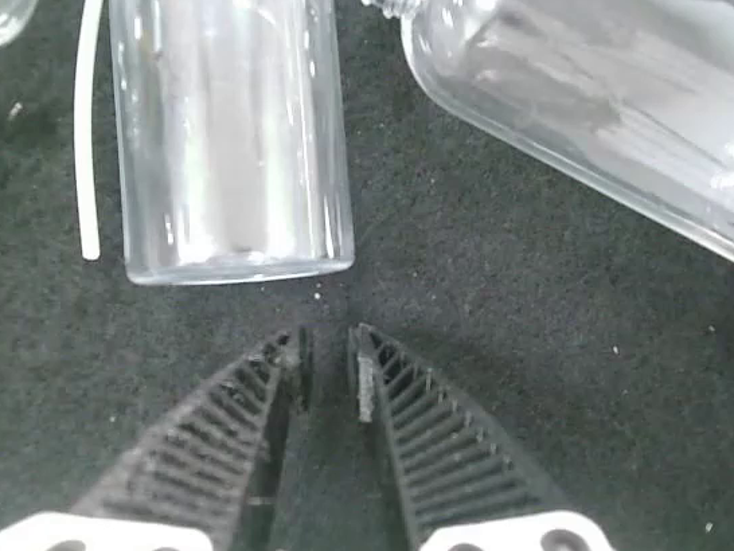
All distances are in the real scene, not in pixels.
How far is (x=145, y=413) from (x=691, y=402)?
0.119 meters

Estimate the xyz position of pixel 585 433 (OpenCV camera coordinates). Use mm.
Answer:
(48, 35, 136)

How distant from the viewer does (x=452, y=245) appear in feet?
0.446

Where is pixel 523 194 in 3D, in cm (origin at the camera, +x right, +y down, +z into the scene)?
(3.5, -1.8, 13.7)

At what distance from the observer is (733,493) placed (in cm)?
13.7

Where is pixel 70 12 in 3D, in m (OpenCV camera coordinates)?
(-0.064, -0.057, 0.131)

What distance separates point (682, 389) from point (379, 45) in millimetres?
102

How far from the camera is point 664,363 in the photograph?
137 millimetres

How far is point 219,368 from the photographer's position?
0.435ft

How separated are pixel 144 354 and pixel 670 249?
0.388ft

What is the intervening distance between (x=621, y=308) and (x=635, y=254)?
0.49 inches

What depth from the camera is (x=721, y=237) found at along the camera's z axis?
0.448ft

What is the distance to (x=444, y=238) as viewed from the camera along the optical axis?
13.6cm

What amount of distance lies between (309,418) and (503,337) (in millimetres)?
46

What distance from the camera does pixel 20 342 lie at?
131 mm

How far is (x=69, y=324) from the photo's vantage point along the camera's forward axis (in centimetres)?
13.2

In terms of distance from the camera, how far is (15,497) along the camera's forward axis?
0.130 metres

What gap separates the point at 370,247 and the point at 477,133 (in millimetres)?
36
